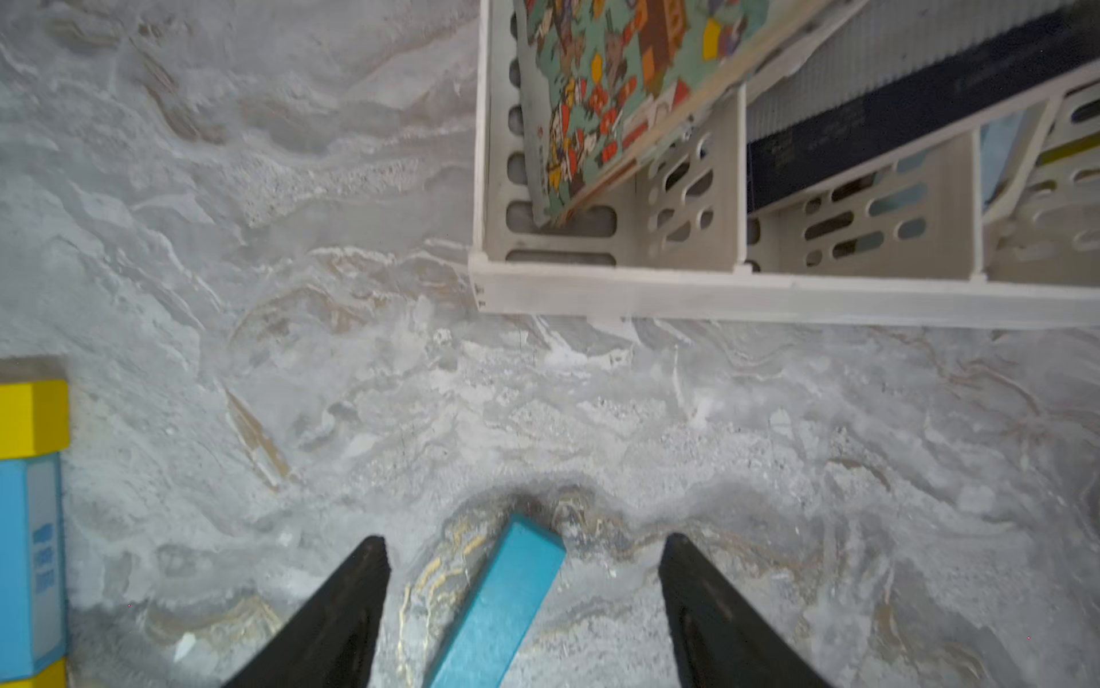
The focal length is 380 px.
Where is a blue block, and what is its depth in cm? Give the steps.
Position in the image: (490, 626)
Endpoints: (468, 598), (527, 629)
Span in pixels = √((527 - 468)² + (629 - 598)²) = 67 px
Actual span ≈ 3.2 cm
Depth = focal length · actual span / span in pixels = 380 · 3.2 / 67 = 18.1 cm
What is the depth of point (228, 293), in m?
0.193
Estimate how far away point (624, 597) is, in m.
0.201
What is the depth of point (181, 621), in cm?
18.2
